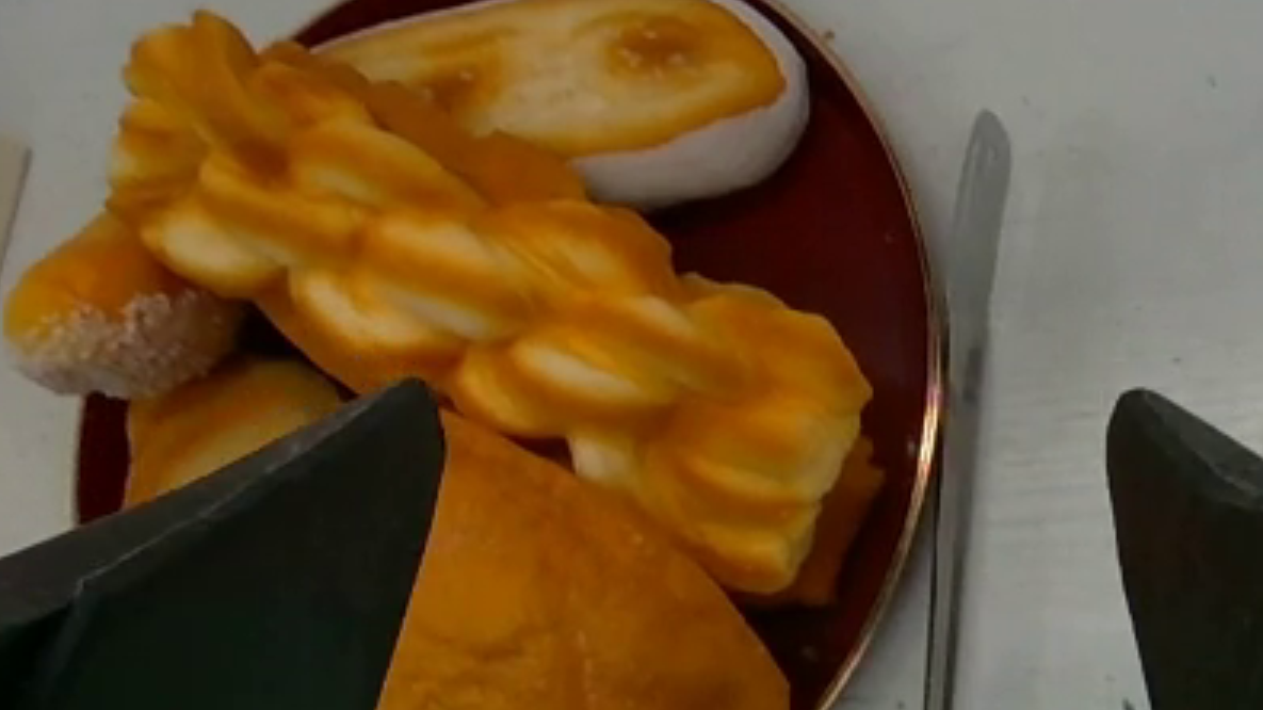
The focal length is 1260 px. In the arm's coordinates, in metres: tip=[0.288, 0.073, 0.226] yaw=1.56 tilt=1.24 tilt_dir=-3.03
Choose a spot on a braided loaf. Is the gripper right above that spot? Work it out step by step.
Braided loaf: at (414, 244)
Going straight down, the gripper lands at: (1058, 577)
Offset right in the image ~ -0.139 m
Offset up in the image ~ 0.075 m
Image right, in the arm's axes = (cos(yaw), sin(yaw)) = (cos(1.56), sin(1.56)) = (0.011, 1.000)
Image up, in the arm's axes = (-sin(yaw), cos(yaw)) = (-1.000, 0.011)
Move = offset right * image right + offset up * image up = -0.139 * (0.011, 1.000) + 0.075 * (-1.000, 0.011) = (-0.077, -0.138) m
Goal = tip + move = (0.288, 0.073) + (-0.077, -0.138) = (0.211, -0.065) m
Distance to move = sqrt((-0.077)**2 + (-0.138)**2) = 0.158 m
Lined up (within 0.02 m)? 0.158 >= 0.02, so no
